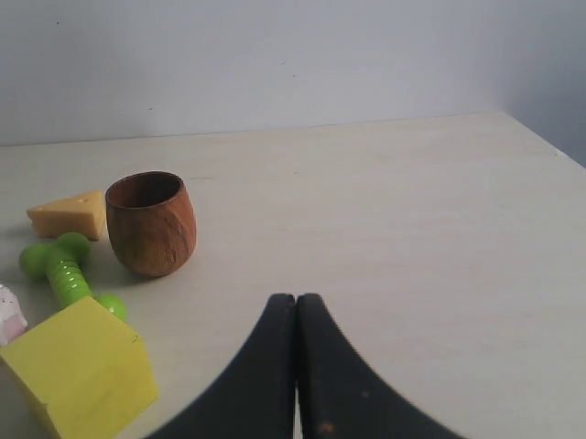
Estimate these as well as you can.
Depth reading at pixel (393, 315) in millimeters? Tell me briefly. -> 362 millimetres from the camera.
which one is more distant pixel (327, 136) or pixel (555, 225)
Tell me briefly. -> Pixel (327, 136), by depth.
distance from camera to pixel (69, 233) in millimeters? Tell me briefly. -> 427 millimetres or so.
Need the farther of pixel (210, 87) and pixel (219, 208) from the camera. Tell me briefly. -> Pixel (210, 87), I'd say.
